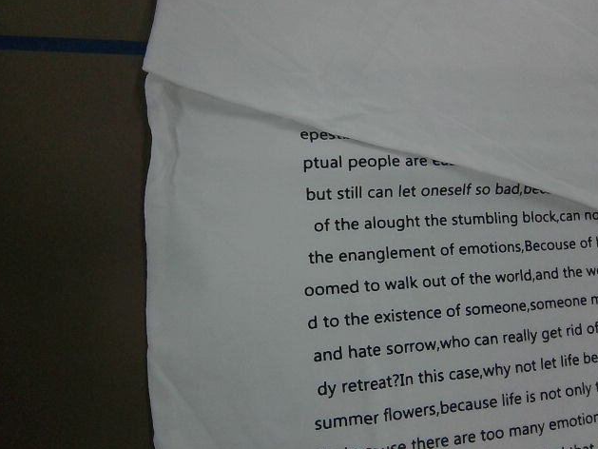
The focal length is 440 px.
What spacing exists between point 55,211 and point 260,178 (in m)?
0.135

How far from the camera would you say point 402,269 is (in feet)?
1.056

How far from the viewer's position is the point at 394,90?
33.7 cm

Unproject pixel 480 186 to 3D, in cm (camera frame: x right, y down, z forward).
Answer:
(14.0, -2.9, 34.0)

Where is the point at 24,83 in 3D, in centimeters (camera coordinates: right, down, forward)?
(-18.1, -9.3, 29.1)

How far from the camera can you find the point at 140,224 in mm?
295

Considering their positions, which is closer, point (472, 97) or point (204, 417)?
point (204, 417)

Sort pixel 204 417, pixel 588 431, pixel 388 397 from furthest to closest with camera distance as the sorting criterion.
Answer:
pixel 588 431 → pixel 388 397 → pixel 204 417

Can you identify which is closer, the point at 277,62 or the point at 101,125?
the point at 101,125

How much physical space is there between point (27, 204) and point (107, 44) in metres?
0.121

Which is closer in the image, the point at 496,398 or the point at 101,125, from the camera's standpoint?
the point at 101,125

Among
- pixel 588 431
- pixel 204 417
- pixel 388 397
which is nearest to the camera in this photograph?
pixel 204 417

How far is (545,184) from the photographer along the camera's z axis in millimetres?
349

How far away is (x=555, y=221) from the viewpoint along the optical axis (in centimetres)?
34.9

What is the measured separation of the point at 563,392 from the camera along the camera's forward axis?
1.091ft

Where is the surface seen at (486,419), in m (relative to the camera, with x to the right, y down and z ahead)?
(0.136, 0.141, 0.319)

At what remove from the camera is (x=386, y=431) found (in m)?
0.306

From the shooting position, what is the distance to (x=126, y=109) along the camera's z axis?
11.87 inches

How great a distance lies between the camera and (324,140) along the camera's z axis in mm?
324

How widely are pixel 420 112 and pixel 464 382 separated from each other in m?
0.203

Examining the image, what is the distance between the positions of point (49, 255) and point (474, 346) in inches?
11.80

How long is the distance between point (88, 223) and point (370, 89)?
220 millimetres

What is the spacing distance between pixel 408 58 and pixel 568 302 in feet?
0.743
